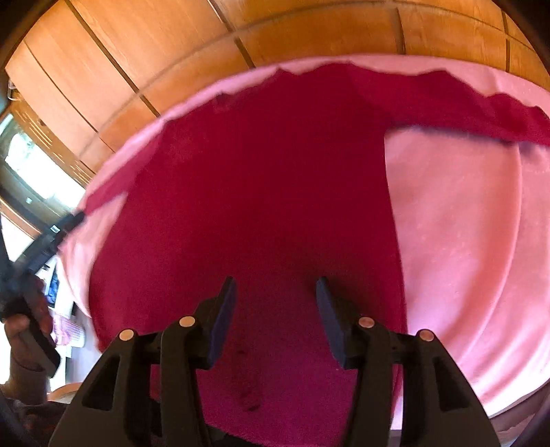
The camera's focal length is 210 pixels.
Measure the straight-line distance from the surface at (x=122, y=135) to the surface at (x=188, y=99).
41.6 centimetres

So how far away from us is the surface at (x=122, y=135) in this picture?
65.5 centimetres

In this picture, how far from the camera is the surface at (x=332, y=138)?
19.7 centimetres

Work out which of the surface at (x=333, y=122) and the surface at (x=179, y=180) is closer to the camera.
The surface at (x=333, y=122)

Quick one: depth of the surface at (x=408, y=163)?
15.7 centimetres

From the camera, how far is the surface at (x=229, y=131)?
28.1 centimetres

The surface at (x=188, y=99) — depth?
50.1 centimetres

